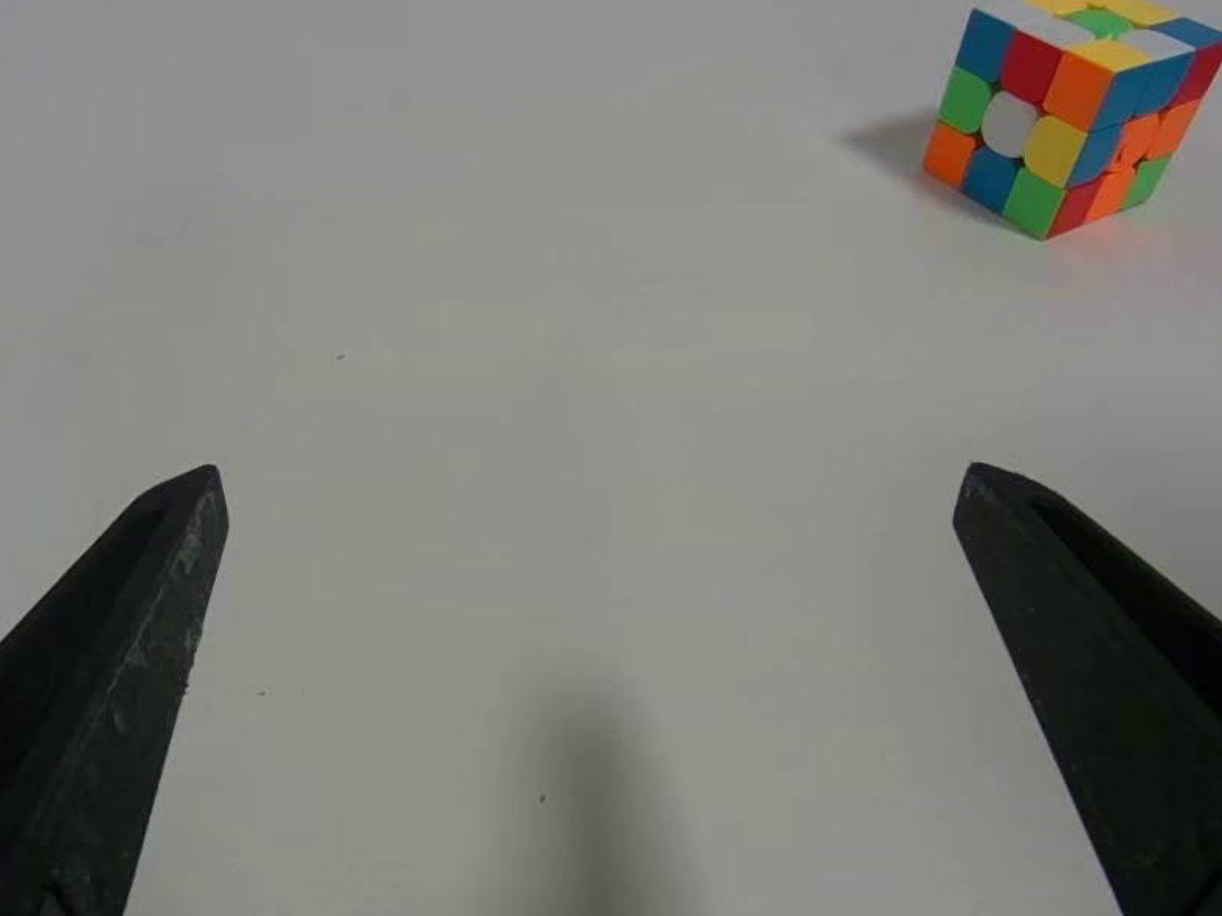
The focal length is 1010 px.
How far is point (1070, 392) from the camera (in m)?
0.27
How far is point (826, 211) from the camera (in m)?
0.33
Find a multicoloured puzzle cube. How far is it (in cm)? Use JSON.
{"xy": [1089, 65], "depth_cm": 28.4}
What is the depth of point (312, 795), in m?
0.19
